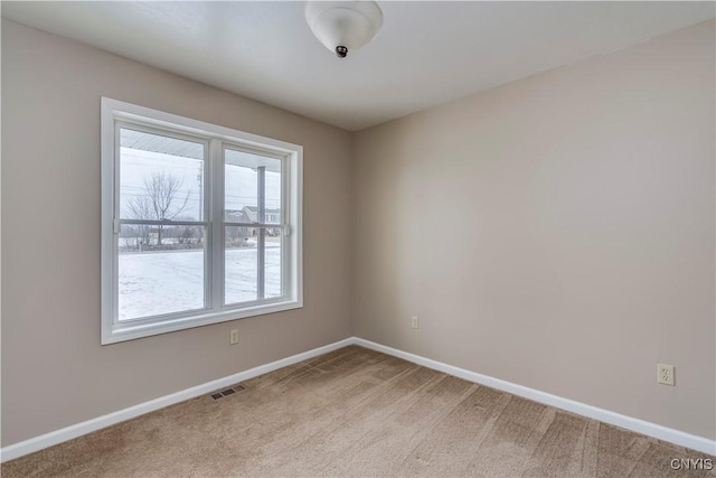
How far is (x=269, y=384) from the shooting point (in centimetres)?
282

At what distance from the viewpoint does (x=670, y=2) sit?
1749 millimetres

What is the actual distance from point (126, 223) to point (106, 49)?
1132mm

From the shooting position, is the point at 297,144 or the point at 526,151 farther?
the point at 297,144

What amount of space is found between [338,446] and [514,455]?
101 cm

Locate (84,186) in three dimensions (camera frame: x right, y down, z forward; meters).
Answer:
(-1.73, -0.33, 2.13)

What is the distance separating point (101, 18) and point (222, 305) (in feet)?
6.80

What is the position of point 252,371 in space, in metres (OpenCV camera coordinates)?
(-0.93, 1.16, 2.96)

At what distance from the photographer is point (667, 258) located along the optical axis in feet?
6.64

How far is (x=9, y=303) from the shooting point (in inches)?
74.4

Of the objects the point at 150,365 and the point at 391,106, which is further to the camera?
the point at 391,106

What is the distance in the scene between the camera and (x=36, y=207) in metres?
1.97

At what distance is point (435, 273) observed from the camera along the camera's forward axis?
124 inches

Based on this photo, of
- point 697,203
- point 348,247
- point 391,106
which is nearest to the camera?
point 697,203

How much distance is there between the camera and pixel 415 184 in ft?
10.8

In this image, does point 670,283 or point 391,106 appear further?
point 391,106

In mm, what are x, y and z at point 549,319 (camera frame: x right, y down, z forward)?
(1411, 592, 2479)

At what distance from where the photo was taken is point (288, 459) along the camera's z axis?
6.19 ft

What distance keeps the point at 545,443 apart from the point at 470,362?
93 cm

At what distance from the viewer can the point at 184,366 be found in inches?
101

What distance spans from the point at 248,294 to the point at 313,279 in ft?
2.27

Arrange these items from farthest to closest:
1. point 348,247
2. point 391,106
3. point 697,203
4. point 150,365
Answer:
point 348,247 → point 391,106 → point 150,365 → point 697,203

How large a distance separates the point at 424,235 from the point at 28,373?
2.95 meters
